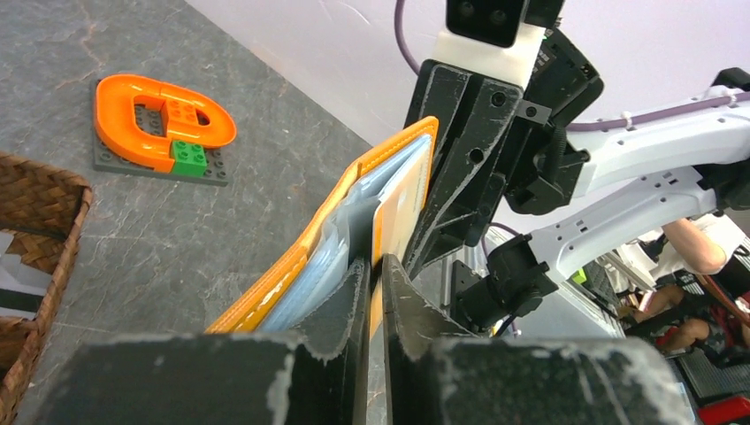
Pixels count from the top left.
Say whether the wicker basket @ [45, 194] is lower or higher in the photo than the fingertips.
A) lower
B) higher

B

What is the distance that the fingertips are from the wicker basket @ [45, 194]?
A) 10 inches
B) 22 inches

A

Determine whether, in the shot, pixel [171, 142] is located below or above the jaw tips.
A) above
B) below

A

